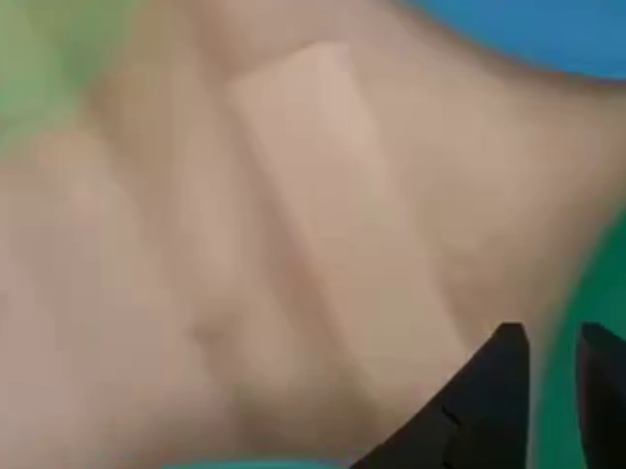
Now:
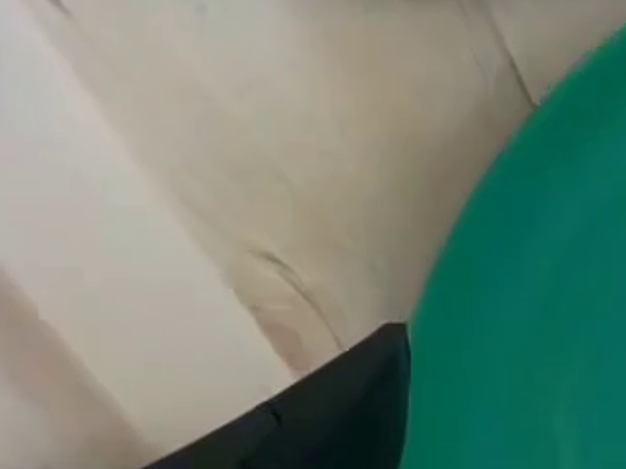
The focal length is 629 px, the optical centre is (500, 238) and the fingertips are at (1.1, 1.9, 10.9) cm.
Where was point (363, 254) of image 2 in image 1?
[531, 251]
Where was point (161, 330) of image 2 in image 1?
[385, 292]
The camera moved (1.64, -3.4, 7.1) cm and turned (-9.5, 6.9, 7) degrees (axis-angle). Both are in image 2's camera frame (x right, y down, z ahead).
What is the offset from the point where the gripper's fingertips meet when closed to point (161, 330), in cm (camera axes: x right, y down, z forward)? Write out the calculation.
Same point in image 1: (385, 292)
Lens distortion: small
Corrected for the turn = (385, 292) rotated by (9.5, -6.9, -7) degrees = (306, 206)
Disparity in x = 306 - 161 = 145 px
Pixels from centre = 306 - 500 = -194 px
Depth = (focal length * move right - pixels from centre * move ahead) / disparity = (629 * 1.64 - (-194) * 7.1) / 145 = (1031.56 - (-1377.4)) / 145 = 2408.96 / 145 = 16.6 cm
Right of the camera = (x - centre x) * depth / focal length = (161 - 500) * 16.6 / 629 = -8.9 cm
Down from the camera = (y - centre y) * depth / focal length = (330 - 238) * 16.6 / 629 = 2.4 cm
From the fingertips = (right, down, depth) - fingertips = (-8.9, 2.4, 16.6) - (1.1, 1.9, 10.9) = (-10.0, 0.5, 5.7) cm
Is that point where the fingertips would close? no
